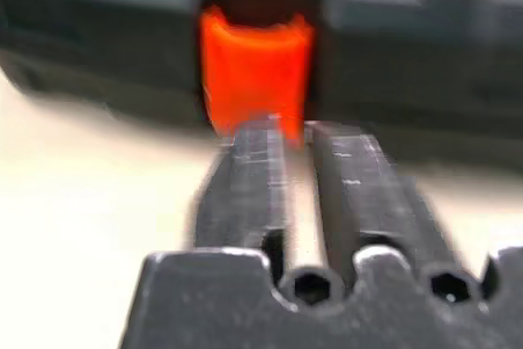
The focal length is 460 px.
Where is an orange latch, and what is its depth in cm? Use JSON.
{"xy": [256, 67], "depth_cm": 12.7}
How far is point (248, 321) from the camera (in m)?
0.049
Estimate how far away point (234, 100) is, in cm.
13.7
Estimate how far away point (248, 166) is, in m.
0.079
